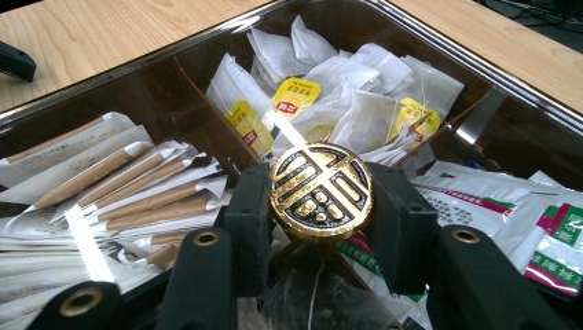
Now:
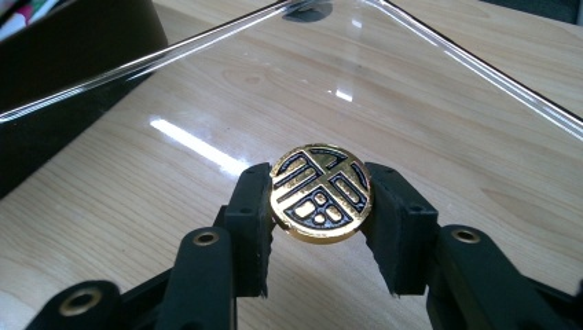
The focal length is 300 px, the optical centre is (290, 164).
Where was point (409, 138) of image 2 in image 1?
out of view
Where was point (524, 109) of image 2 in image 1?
out of view
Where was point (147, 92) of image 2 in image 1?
out of view
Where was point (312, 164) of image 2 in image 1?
moved
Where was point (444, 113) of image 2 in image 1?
out of view
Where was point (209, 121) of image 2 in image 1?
out of view
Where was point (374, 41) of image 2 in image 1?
out of view
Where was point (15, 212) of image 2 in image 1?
out of view
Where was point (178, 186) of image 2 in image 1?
out of view
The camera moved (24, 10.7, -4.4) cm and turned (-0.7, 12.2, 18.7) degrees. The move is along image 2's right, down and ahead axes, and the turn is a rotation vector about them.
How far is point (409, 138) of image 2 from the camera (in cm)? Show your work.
In image 1: out of view, so can't triangulate
Depth ~ 18.2 cm
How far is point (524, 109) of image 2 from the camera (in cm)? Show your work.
In image 1: out of view, so can't triangulate
Depth ~ 19.4 cm
